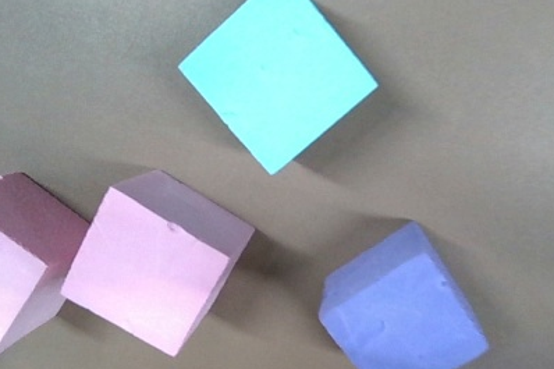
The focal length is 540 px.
The light blue block @ column 279, row 70 is approximately 6.0 cm in width.
The Euclidean distance from the purple block @ column 402, row 311 to the light blue block @ column 279, row 70 measures 12.0 cm.
